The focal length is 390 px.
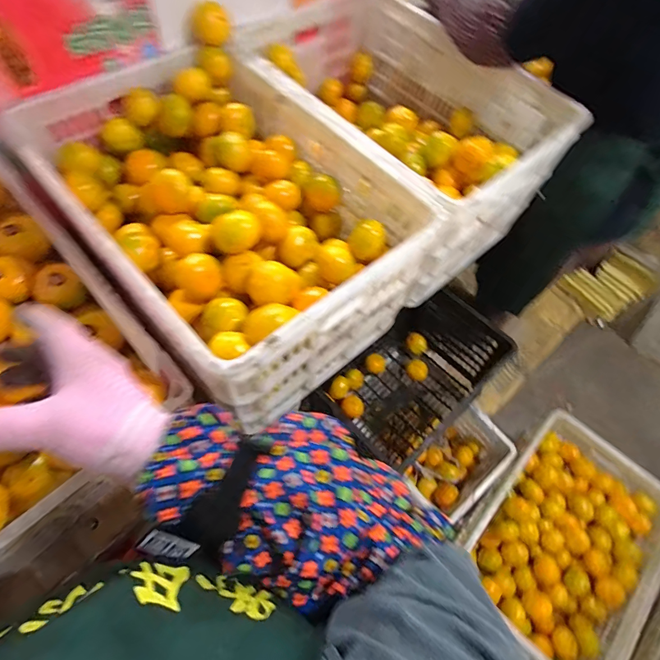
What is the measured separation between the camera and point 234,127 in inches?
28.47

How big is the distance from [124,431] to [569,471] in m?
1.335

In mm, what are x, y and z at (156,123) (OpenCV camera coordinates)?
(-319, -379, 714)

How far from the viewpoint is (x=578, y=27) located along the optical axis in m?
0.711

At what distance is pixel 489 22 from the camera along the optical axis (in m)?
0.713

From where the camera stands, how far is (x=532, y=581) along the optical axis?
1.029 m

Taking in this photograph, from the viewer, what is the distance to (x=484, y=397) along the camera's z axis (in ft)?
5.177

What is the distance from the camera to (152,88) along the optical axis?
2.360ft

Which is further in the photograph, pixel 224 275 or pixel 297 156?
pixel 297 156

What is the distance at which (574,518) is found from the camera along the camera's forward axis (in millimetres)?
1113

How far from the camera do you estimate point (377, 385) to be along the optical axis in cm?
127.9

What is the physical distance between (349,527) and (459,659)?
92mm

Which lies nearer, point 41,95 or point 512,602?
point 41,95

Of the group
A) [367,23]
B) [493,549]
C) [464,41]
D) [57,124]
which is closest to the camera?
[57,124]

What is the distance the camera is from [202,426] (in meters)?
0.260

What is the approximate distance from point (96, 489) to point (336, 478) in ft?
1.679

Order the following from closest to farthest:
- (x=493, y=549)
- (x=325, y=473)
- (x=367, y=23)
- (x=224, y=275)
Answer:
(x=325, y=473)
(x=224, y=275)
(x=367, y=23)
(x=493, y=549)

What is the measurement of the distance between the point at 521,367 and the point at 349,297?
1322mm

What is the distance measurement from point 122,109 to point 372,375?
950mm

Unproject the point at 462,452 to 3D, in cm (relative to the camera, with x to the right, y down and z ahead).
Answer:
(43.9, 40.7, 129.7)

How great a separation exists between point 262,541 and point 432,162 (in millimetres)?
790

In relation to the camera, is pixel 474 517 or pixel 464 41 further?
pixel 474 517

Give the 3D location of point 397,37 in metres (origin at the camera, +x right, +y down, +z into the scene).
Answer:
(0.161, -0.704, 0.946)
